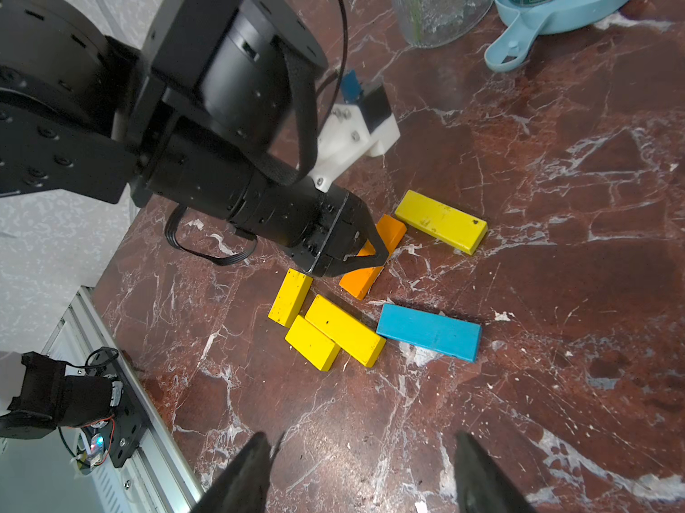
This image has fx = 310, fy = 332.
To grab the blue block at [443, 334], do I steer left or right? Answer: Right.
gap between jaw tips and the orange bar, in cm? Roughly is fine. Answer: 23 centimeters.
how far ahead of the gripper tips is the blue block at [443, 334] along its axis
(in cm) Roughly is fine. Answer: 15 centimeters.
